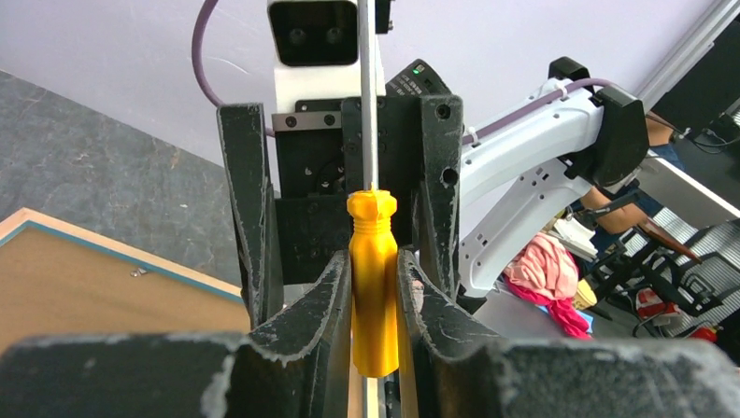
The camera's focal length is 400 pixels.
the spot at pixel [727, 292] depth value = 333 cm
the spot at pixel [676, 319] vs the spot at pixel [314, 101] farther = the spot at pixel [676, 319]
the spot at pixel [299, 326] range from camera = 8 cm
